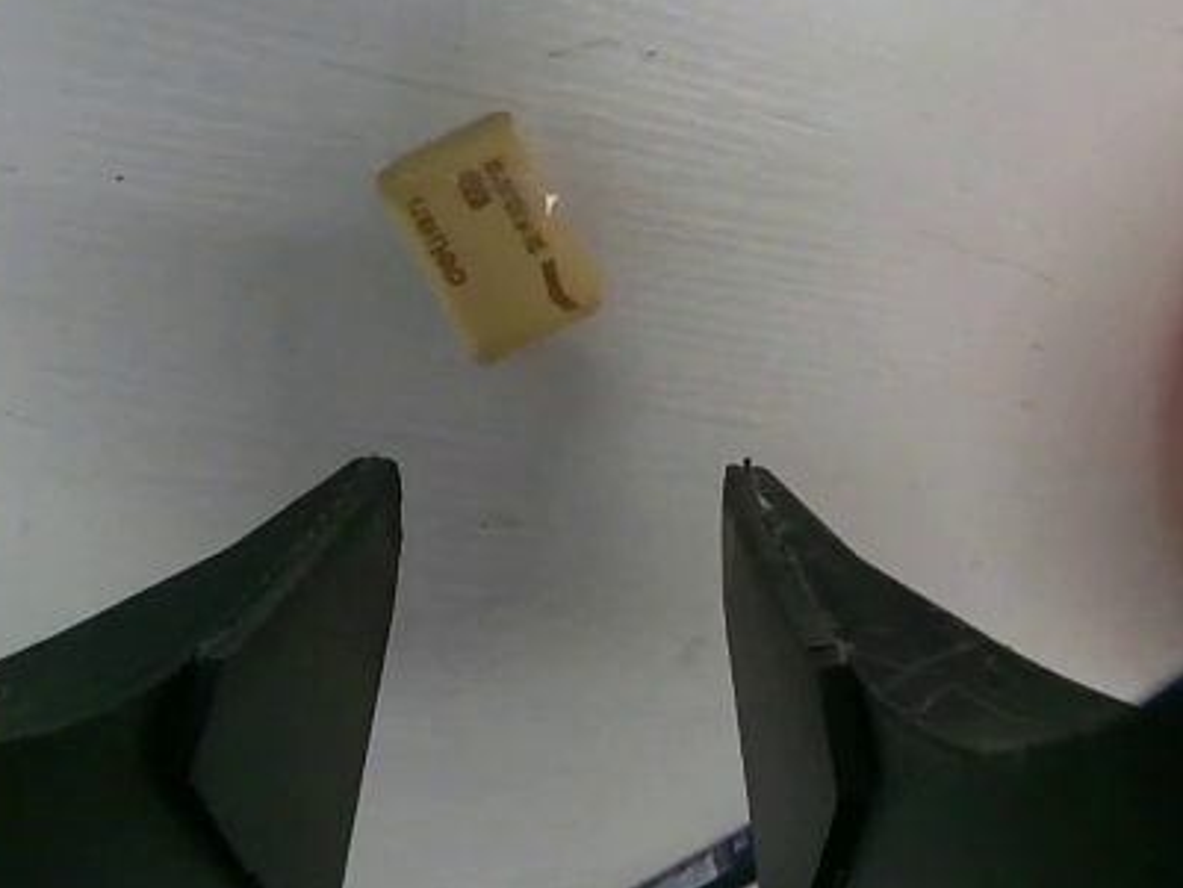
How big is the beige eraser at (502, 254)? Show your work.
Actual size ≈ 3.3 cm
Edge pixels: (437, 140), (547, 332)
Size in the image = √((547 − 437)² + (332 − 140)²) = 221 px
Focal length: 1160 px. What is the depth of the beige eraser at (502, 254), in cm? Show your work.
Depth = focal length × actual size / size in the image = 1160 × 3.3 / 221 = 17.3 cm
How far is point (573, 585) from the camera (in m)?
0.21
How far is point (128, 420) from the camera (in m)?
0.19
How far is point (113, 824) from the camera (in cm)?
6.6
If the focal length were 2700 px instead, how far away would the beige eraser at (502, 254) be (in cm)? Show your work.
Depth = focal length × actual size / size in the image = 2700 × 3.3 / 221 = 40.3 cm
